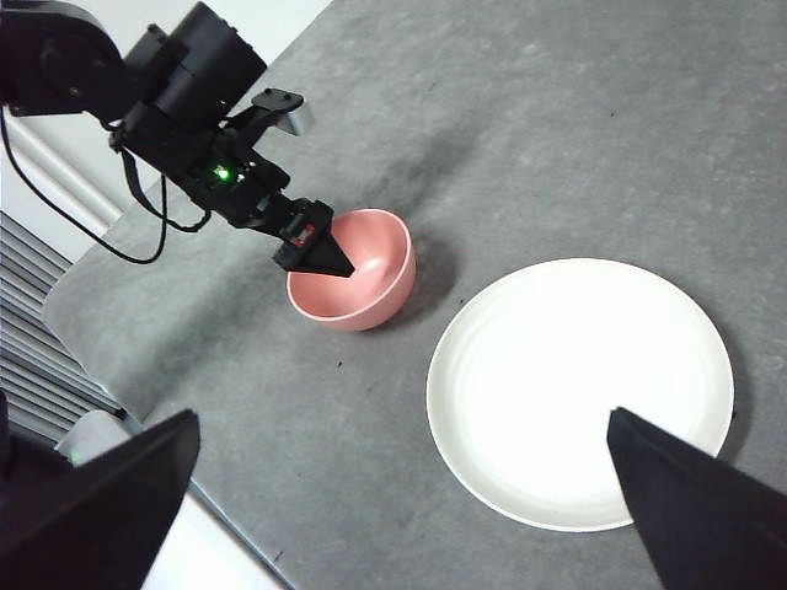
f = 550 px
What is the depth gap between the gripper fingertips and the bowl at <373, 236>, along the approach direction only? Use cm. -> 40.4 centimeters along the approach axis.
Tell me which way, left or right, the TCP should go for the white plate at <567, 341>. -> It's right for the white plate at <567, 341>.
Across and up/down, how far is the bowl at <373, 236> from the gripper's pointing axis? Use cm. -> Go 2.9 centimeters left and 6.7 centimeters down.
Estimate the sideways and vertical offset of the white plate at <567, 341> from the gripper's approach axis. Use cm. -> It's 12.4 centimeters right and 11.4 centimeters down.
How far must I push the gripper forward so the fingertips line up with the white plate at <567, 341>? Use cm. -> It's 27.5 centimeters.
